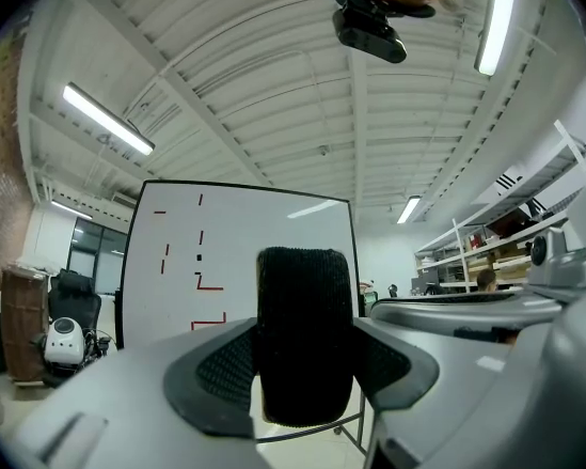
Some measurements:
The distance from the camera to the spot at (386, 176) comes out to 8.3 ft.
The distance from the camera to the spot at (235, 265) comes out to 2.3 ft.
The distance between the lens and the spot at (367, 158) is 7.1 ft.
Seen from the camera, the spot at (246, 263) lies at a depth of 2.4 ft.
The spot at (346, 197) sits 10.7 ft from the camera.
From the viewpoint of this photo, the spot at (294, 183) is 9.3 ft away.
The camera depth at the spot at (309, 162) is 7.7 ft.
